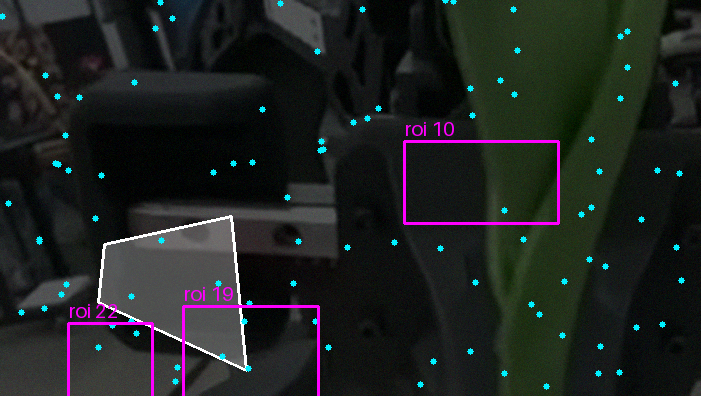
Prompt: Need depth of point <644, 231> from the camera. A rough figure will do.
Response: Somewhere near 14 centimetres.

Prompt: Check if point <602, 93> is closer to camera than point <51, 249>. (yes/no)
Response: yes

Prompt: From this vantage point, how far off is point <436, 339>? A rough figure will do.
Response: It's roughly 13 centimetres from the lens.

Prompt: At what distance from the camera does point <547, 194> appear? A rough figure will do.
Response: I'd say 10 centimetres.

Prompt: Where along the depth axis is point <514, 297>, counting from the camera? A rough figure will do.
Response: Point <514, 297> sits about 10 centimetres away.

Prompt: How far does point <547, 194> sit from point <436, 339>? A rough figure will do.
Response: Just about 5 centimetres.

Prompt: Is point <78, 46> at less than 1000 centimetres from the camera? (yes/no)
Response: yes

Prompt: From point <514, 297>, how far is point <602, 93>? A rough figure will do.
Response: Roughly 3 centimetres in a straight line.

